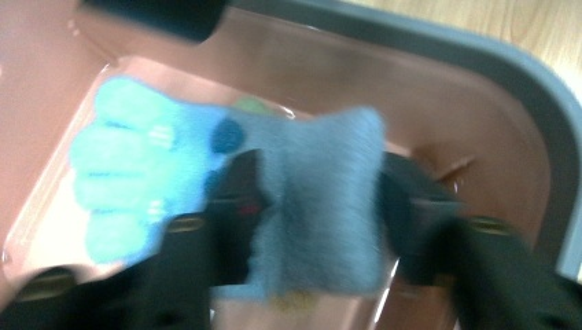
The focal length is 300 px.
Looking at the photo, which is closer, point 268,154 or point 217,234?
point 217,234

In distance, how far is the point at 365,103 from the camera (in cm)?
14.1

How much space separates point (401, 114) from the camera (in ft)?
0.443

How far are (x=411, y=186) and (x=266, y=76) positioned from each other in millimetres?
109

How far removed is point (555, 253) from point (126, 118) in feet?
0.466

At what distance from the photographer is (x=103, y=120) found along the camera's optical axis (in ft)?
0.395

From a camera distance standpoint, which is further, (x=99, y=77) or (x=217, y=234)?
(x=99, y=77)

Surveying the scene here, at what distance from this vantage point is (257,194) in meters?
0.074

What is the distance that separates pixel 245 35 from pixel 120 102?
6.0cm

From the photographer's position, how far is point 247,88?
0.185 meters

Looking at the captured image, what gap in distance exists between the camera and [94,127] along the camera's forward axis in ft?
0.396

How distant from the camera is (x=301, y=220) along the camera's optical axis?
0.089 metres

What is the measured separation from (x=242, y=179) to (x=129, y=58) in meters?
0.189

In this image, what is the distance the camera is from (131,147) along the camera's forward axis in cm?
11.6

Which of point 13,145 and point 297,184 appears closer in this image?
point 297,184

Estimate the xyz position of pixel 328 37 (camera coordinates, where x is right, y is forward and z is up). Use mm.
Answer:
(14, 110, 47)

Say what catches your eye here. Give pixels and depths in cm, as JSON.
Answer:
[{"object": "fuzzy blue-and-grey glove-shaped sock", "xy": [275, 200], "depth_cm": 9.2}]

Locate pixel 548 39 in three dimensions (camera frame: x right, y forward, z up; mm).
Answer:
(143, 165, 70)
